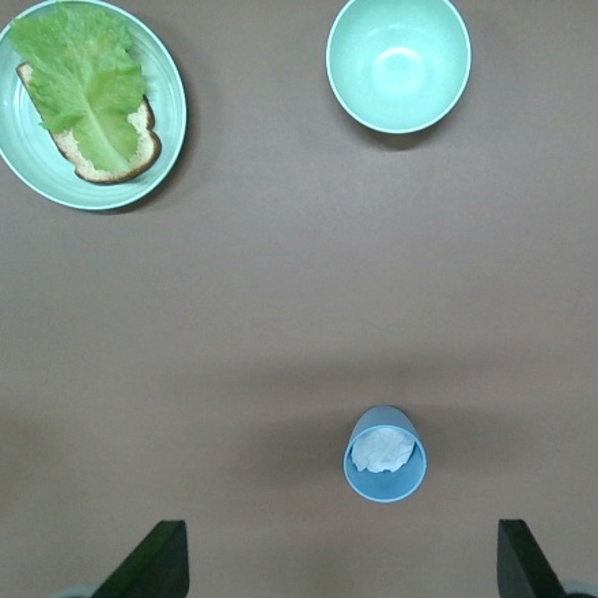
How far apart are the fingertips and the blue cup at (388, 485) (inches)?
15 inches
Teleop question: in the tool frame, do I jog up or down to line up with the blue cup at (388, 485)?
down
